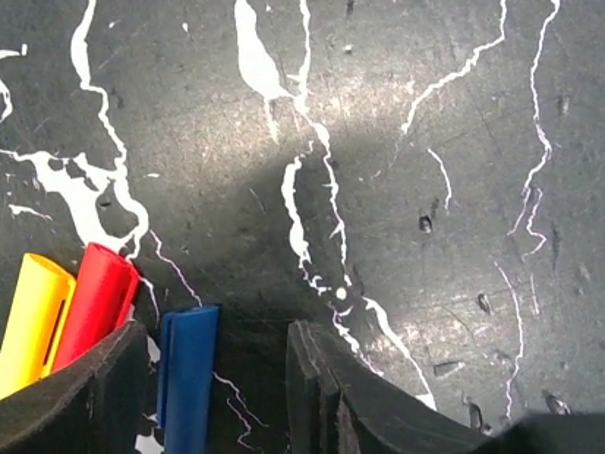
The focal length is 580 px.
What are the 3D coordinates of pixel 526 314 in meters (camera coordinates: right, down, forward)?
(0.058, 0.023, 0.154)

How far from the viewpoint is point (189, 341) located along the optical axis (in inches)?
5.67

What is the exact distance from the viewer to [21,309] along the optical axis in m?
0.140

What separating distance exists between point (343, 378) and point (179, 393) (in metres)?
0.062

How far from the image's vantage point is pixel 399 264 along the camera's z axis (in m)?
0.151

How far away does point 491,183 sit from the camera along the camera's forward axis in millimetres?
151

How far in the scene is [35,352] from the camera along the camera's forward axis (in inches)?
5.62

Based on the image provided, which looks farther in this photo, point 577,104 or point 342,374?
point 577,104

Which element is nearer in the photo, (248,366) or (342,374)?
(342,374)

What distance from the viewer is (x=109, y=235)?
0.485 ft

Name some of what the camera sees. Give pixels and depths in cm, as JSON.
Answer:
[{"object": "yellow cap", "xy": [30, 325], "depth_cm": 14.1}, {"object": "red cap", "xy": [95, 306], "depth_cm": 14.0}, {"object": "blue cap", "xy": [186, 380], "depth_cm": 14.5}]

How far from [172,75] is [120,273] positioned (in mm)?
52

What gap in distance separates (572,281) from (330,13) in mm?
91

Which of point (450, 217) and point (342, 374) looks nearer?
point (342, 374)

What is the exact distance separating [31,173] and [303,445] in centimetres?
9.7

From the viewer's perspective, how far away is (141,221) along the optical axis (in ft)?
0.486

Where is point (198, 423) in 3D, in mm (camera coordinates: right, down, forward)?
(-28, 52, 148)

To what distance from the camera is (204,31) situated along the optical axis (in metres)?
0.145
